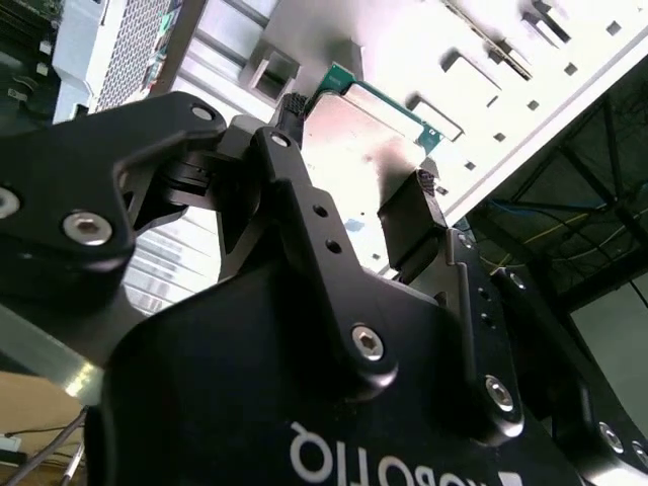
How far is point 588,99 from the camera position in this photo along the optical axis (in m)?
0.370

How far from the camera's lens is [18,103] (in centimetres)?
34.2

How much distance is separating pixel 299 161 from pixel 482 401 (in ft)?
0.235

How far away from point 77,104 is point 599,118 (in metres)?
1.409

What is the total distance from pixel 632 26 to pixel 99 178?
1.410 ft

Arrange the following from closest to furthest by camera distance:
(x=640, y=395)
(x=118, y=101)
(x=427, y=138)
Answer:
(x=427, y=138), (x=118, y=101), (x=640, y=395)

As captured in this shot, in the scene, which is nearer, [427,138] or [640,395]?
[427,138]

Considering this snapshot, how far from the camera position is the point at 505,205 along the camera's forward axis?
4.426 ft

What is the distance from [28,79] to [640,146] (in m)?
1.605

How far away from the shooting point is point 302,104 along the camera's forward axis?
142 mm

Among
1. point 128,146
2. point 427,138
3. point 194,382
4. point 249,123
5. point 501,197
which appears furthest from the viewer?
point 501,197

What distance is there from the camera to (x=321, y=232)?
0.280 ft

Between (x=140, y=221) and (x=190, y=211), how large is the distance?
0.358 meters

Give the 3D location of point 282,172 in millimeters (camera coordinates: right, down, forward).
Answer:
(-10, -17, 101)

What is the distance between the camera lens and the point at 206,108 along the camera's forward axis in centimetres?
11.0

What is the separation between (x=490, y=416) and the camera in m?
0.072

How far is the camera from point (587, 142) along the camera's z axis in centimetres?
125.3

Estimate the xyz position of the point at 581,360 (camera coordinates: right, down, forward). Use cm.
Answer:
(6.9, 3.2, 10.6)

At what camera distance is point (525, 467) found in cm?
7.7

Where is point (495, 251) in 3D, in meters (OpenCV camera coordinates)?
(0.691, 0.040, 1.592)

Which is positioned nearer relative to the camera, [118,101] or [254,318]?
[254,318]

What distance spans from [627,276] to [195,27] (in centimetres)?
138.5

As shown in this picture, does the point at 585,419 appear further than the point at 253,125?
No
